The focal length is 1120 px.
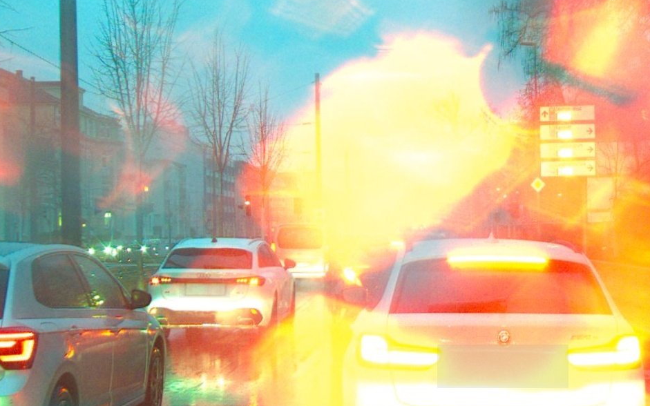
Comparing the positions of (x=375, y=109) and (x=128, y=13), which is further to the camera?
(x=128, y=13)

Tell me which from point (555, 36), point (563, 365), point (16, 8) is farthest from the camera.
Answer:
point (555, 36)

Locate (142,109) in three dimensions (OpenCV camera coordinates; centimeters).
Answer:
(-391, -192, 2475)

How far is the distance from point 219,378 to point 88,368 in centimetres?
857

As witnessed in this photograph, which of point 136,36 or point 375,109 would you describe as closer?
point 375,109

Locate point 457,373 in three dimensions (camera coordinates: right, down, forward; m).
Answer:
(0.73, 0.89, 6.06)

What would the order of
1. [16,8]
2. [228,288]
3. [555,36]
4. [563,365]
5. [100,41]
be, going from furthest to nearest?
[555,36], [100,41], [228,288], [16,8], [563,365]

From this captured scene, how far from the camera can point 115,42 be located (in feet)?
81.7

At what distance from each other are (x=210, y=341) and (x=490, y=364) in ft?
33.1

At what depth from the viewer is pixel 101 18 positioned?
80.8ft

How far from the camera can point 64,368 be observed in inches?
266

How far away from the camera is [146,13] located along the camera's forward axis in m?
24.9

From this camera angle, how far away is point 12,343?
6449mm

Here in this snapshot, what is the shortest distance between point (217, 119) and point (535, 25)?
10305 mm

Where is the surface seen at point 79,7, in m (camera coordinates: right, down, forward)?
(-4.15, -3.17, 19.69)

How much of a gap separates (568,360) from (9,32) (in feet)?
34.5

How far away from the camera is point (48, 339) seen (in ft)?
21.5

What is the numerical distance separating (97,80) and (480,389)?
1981 centimetres

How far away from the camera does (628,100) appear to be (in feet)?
114

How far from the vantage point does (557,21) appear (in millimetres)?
29629

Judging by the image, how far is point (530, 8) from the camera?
1388 inches

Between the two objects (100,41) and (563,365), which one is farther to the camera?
(100,41)

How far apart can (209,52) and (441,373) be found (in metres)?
30.0
